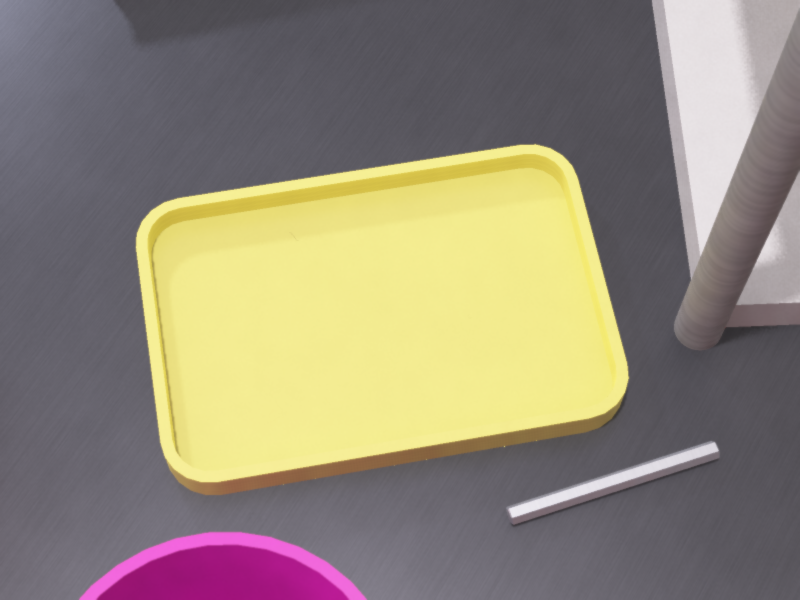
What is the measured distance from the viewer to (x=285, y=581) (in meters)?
0.391

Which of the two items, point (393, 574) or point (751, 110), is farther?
point (751, 110)

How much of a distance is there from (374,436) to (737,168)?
136 millimetres

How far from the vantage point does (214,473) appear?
0.446 metres

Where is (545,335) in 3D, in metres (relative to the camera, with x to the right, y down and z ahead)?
(0.044, 0.011, 0.475)

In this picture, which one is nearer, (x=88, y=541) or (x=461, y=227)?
(x=88, y=541)

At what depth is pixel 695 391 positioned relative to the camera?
471mm

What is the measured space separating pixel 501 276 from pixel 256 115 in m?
0.099

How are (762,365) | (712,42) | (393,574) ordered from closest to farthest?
(393,574)
(762,365)
(712,42)

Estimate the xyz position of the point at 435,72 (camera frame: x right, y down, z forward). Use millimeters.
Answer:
(12, -76, 519)

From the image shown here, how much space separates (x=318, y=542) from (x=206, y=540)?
8.5cm

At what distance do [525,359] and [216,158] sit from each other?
4.75 inches

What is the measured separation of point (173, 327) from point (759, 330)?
0.589 feet

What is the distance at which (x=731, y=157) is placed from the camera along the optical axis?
48.7cm

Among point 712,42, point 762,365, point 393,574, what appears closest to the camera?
point 393,574

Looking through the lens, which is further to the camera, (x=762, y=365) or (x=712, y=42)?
(x=712, y=42)

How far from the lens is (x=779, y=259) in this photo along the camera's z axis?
1.549 feet

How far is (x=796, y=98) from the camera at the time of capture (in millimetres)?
351

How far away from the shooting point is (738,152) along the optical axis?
488 millimetres

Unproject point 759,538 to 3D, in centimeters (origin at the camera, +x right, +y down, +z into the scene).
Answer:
(10.4, 6.9, 45.1)

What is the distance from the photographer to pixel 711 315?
1.489ft

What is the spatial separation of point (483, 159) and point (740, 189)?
0.115 m

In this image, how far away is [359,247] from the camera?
48.8 cm
